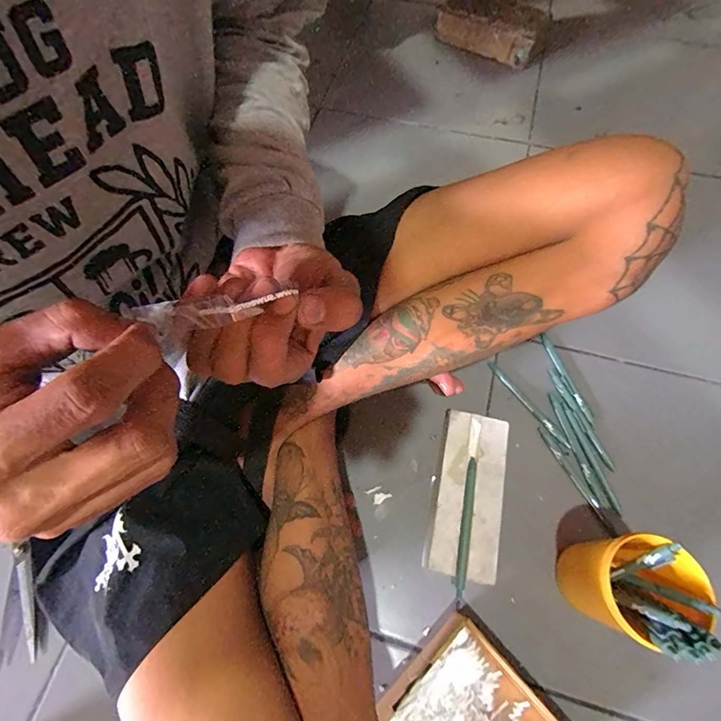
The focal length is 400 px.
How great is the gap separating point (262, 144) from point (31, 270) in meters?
0.171

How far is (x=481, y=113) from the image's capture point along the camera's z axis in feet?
2.520

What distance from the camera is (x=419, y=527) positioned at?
0.479 m

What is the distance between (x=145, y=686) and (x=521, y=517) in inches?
15.81

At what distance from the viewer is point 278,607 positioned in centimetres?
32.8

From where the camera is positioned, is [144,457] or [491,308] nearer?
[144,457]

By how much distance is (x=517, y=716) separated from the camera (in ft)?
1.307

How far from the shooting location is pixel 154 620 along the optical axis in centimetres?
30.0

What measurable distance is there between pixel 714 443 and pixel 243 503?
23.37 inches

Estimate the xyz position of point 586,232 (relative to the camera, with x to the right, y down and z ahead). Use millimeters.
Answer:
(169, -95, 300)

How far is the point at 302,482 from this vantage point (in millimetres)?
396

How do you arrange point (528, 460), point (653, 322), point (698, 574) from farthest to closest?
1. point (653, 322)
2. point (528, 460)
3. point (698, 574)

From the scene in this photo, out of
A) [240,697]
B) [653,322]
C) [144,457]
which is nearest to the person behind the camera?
[144,457]

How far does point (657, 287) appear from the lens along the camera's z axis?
2.007 ft

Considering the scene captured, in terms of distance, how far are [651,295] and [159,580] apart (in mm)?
717

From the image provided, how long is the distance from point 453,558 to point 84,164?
0.452 metres

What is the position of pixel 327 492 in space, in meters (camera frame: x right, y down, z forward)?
(-0.034, 0.134, 0.407)

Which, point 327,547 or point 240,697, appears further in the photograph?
point 327,547

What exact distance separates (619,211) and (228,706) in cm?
43.5

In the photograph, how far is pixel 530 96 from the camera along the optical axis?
0.775 meters

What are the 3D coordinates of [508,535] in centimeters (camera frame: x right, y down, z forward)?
(17.6, 21.0, 48.1)

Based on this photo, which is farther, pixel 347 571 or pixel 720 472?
pixel 720 472

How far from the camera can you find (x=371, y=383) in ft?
1.304
